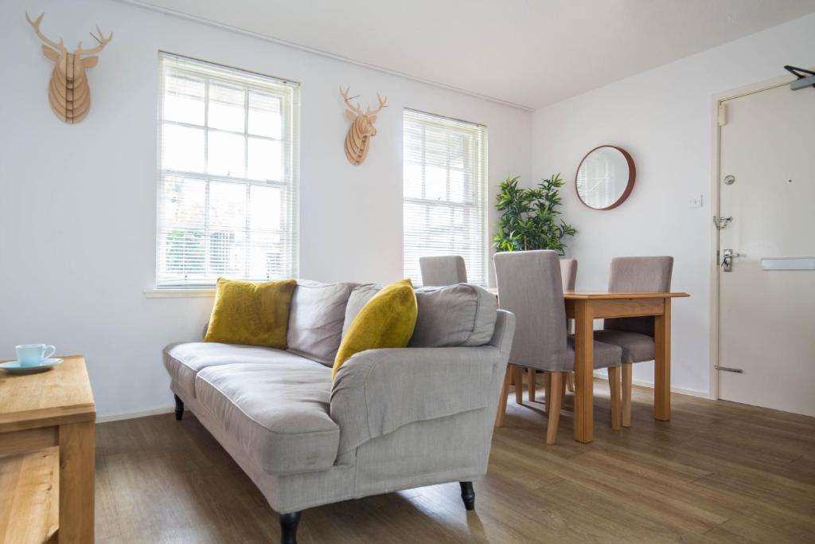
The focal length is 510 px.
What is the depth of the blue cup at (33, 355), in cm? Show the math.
Edges: (16, 354), (55, 351)
Actual span ~ 15.4 cm
Apparent span = sqrt((55 - 16)**2 + (354 - 351)**2) = 39 px
Distance from the camera = focal length * actual span / apparent span = 510 * 15.4 / 39 = 201.4 cm
